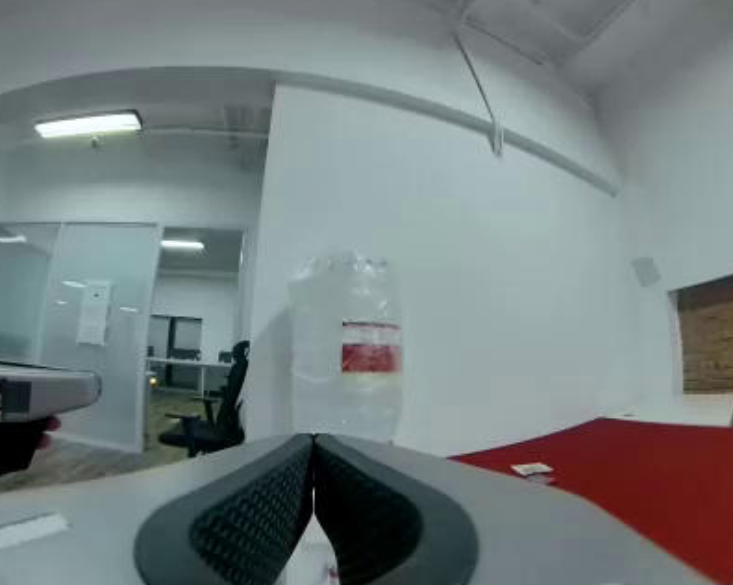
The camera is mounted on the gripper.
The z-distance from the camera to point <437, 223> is 98.0 centimeters.
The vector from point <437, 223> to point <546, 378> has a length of 76.0 centimeters.
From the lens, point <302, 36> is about 89.6 centimeters away.
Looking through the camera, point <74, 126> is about 127.0 centimeters away.
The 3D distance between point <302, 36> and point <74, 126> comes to 205.7 centimeters.
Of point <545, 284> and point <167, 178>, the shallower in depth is point <545, 284>.
